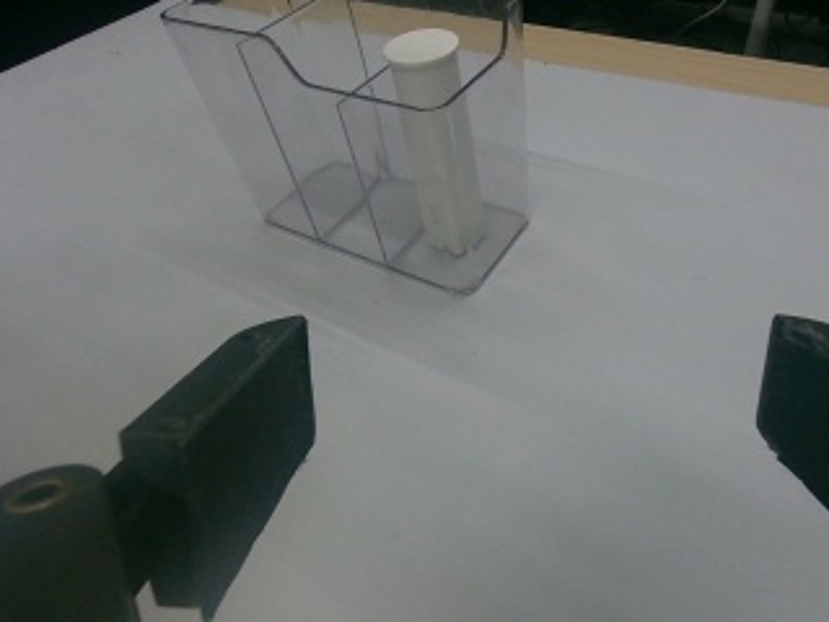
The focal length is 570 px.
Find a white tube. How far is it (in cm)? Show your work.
Location: (420, 53)
Edge pixels: (408, 146), (470, 137)
Apparent size = sqrt((470 - 408)**2 + (146 - 137)**2) = 63 px
Real size ~ 2.1 cm
Distance from the camera = focal length * real size / apparent size = 570 * 2.1 / 63 = 19.0 cm
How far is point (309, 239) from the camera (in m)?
0.273
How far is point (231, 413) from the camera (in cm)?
6.9
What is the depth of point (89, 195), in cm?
31.9
